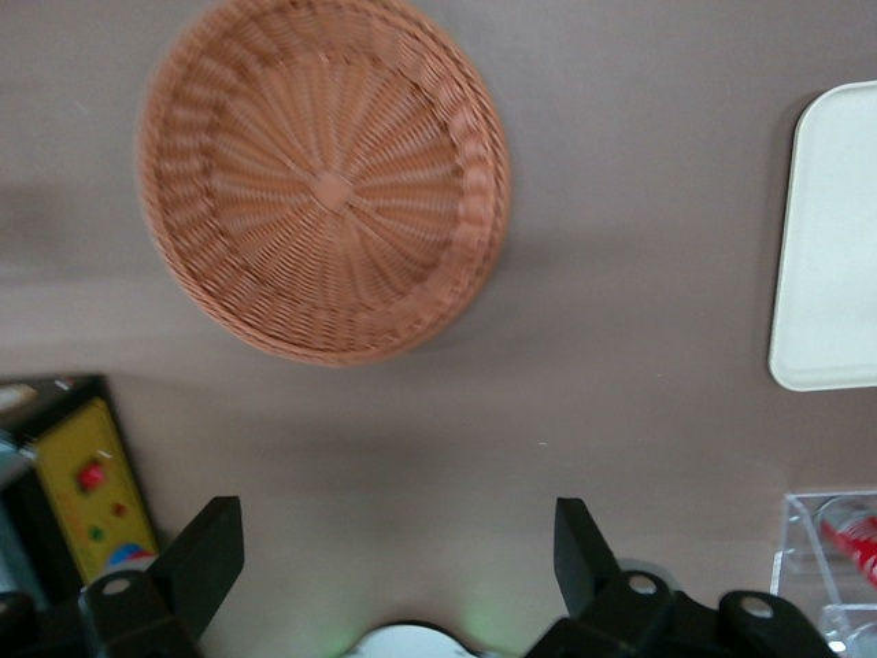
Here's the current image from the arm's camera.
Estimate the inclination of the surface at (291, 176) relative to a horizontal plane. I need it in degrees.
2 deg

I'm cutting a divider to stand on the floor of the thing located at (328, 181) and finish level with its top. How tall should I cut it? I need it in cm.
5.2 cm

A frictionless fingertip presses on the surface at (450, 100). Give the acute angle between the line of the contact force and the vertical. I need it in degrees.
51 deg

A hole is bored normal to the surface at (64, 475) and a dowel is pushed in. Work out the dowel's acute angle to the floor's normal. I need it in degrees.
89 deg

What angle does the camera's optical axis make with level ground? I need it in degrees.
70 deg

